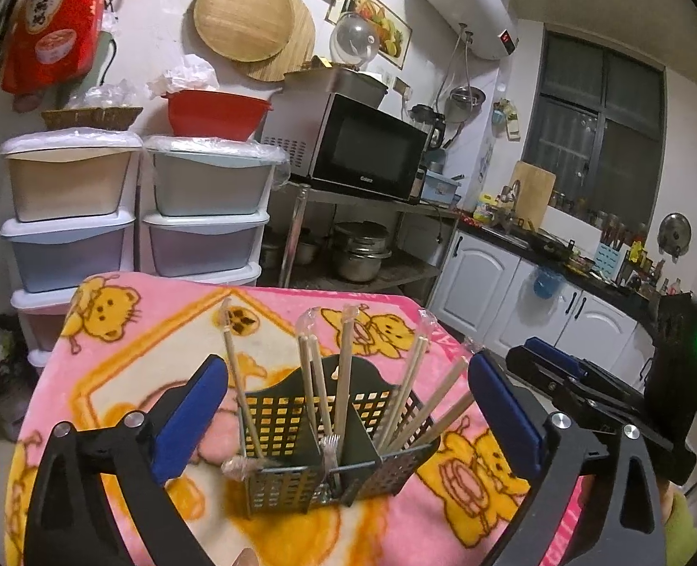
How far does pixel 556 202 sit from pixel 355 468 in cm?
223.5

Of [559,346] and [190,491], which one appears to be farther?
[559,346]

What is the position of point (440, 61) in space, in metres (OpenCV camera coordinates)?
(0.590, -1.399, 1.426)

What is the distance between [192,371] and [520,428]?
1.359ft

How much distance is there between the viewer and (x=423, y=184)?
1.201m

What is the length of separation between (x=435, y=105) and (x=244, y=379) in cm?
189.5

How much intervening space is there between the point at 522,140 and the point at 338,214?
1546 millimetres

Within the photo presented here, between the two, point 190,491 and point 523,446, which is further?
point 190,491

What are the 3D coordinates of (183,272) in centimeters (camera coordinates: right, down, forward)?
(-41.5, -2.4, 66.5)

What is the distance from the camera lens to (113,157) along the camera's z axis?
0.421 meters

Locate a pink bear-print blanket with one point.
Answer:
[104,357]

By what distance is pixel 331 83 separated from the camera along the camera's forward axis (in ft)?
2.349

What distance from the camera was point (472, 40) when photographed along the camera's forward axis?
1260mm

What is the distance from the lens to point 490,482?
0.308 m

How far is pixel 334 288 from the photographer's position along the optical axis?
42.89 inches

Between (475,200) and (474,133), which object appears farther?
(475,200)

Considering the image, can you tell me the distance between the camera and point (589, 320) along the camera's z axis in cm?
119.9

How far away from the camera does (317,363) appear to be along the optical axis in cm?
22.8

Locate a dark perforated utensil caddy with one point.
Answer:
(325, 458)
